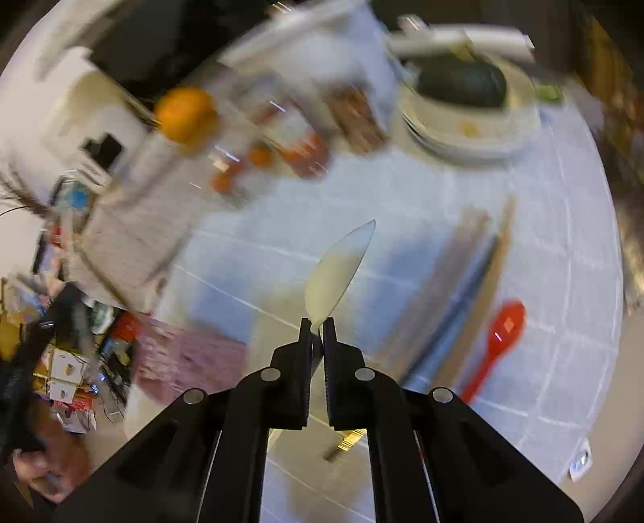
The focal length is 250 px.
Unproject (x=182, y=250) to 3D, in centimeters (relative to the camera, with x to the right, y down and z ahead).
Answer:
(-24.6, -3.0, 40.4)

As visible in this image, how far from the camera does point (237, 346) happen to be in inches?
9.64

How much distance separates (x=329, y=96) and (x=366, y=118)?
4.8 centimetres

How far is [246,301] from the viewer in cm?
28.5

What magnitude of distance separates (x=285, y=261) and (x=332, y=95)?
193 mm

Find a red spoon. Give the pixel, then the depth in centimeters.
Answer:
[501,334], 14.7 centimeters

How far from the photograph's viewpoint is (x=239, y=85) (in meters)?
0.217

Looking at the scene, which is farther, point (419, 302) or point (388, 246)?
point (388, 246)

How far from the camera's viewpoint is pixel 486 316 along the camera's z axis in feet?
0.536

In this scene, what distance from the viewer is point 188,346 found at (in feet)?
0.610

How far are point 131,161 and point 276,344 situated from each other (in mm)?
545

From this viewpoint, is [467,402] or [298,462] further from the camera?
[298,462]

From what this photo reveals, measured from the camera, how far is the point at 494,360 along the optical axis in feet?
0.475

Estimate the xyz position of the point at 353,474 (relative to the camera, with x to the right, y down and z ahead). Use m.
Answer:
(0.032, 0.182, 0.158)

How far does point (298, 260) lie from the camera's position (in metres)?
0.271

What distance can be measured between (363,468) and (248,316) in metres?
0.204

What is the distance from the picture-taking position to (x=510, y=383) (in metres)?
0.133

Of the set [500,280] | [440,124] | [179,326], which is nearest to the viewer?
[500,280]

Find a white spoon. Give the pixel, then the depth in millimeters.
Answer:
(338, 269), 124 millimeters

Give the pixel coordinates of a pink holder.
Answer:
(185, 362)
